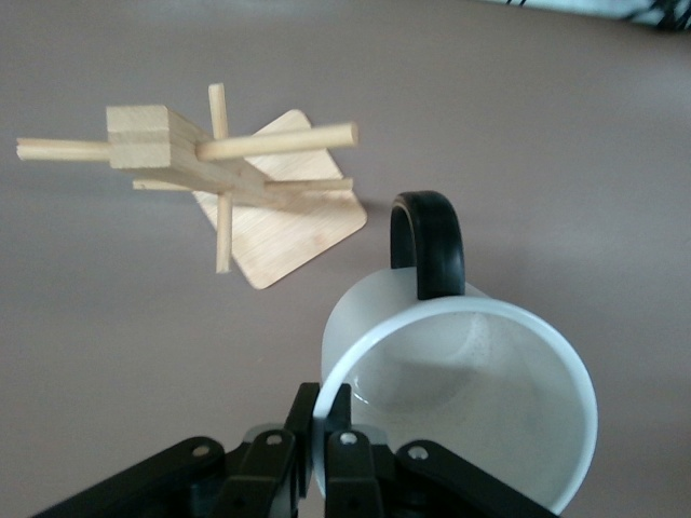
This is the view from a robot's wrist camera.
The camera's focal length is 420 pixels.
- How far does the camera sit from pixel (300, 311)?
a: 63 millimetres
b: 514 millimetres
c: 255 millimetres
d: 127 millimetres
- b
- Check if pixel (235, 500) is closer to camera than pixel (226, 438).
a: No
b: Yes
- b
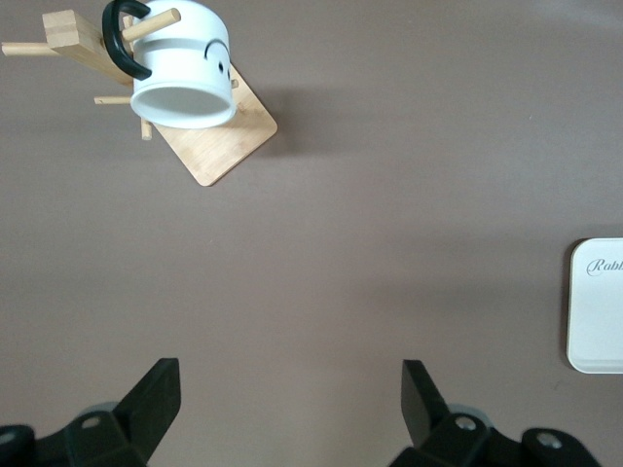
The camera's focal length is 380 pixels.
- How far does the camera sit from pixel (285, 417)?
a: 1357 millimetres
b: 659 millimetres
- b
